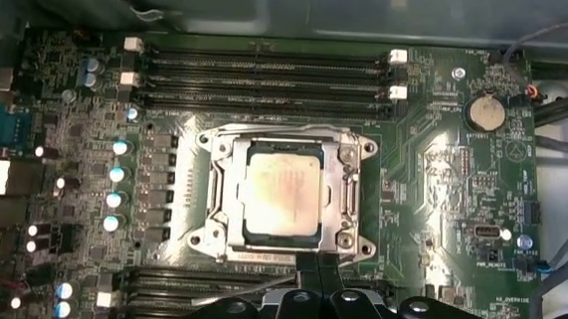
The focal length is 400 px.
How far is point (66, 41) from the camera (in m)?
0.235
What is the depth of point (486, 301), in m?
0.212
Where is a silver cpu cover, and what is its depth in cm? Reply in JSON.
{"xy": [284, 184], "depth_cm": 21.3}
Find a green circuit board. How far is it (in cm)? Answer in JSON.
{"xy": [450, 205], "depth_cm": 22.0}
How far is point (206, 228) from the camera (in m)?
0.212
